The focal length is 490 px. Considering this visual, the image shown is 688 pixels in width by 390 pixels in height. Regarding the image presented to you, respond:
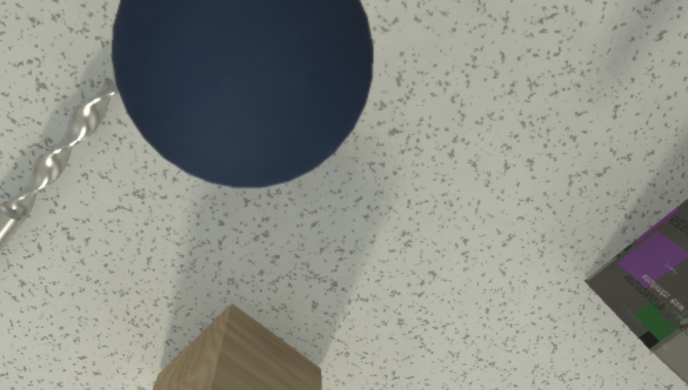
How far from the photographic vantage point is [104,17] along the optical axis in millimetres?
131

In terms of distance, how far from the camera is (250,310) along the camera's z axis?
170mm

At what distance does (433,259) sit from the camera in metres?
0.17

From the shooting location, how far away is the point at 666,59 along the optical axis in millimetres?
146

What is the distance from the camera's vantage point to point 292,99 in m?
0.09

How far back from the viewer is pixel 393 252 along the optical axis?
0.17 meters

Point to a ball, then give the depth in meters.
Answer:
[241,54], 0.083 meters

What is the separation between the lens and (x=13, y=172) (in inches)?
5.72

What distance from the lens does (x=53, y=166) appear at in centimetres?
14.0
